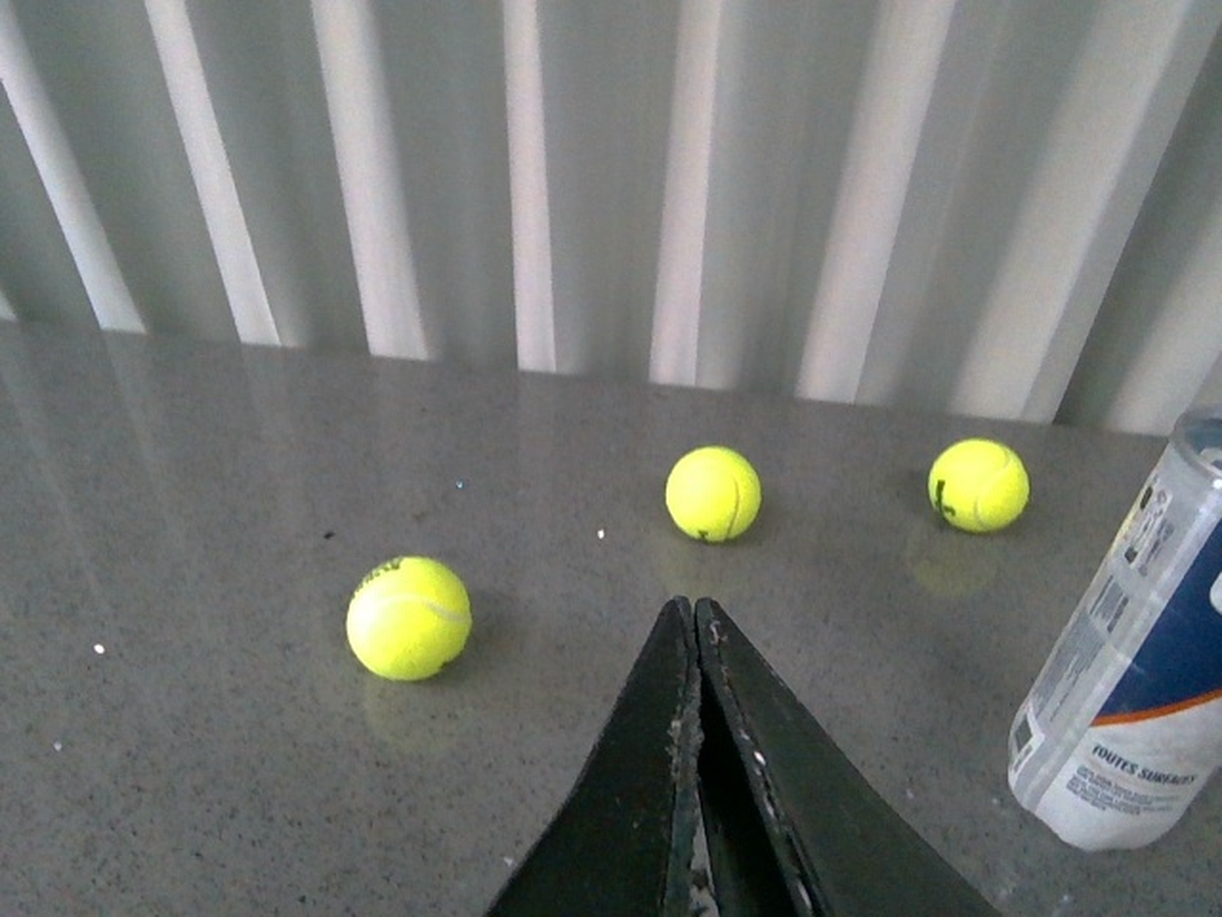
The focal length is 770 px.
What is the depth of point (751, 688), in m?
0.08
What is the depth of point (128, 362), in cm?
75.5
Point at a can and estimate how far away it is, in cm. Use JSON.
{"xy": [1117, 725], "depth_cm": 32.5}
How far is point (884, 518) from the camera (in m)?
0.59
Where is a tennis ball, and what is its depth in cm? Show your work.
Pixel: (409, 612)
Endpoints: (348, 618), (470, 618)
Size in the image = 470 − 348 = 122 px
Physical size ≈ 6.5 cm
Distance from the camera = focal length × physical size / size in the image = 770 × 6.5 / 122 = 41.0 cm
